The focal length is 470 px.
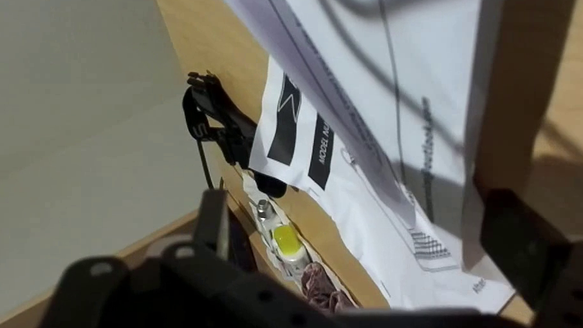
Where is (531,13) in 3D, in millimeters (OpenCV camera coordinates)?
(72, -46, 147)

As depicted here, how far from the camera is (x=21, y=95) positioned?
3.996ft

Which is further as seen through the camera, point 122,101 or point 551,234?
point 122,101

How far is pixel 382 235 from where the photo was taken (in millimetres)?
292

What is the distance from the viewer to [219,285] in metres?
0.10

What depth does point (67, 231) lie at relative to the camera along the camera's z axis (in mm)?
1301

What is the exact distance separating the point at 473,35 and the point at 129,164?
55.75 inches

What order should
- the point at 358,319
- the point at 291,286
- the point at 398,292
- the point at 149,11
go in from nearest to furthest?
the point at 358,319, the point at 398,292, the point at 291,286, the point at 149,11

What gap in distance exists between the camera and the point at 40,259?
1253 mm

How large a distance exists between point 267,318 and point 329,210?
25.7 centimetres

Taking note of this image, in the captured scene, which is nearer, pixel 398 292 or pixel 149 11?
pixel 398 292

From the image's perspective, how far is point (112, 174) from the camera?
140.6cm

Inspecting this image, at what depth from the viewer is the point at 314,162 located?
33.8 centimetres

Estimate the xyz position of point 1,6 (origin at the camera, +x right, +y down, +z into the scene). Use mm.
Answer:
(-651, -353, 1030)

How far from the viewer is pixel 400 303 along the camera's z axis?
303 mm

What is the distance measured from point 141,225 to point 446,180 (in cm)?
125.5

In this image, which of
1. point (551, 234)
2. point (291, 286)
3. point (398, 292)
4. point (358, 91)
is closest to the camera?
point (551, 234)

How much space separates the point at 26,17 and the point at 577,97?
1.21m

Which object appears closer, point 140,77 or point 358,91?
point 358,91

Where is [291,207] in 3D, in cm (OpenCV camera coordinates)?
(-0.1, 4.5, 49.6)

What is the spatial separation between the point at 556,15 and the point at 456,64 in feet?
0.12

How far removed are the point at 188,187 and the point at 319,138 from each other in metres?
1.12

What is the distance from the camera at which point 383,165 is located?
203 millimetres
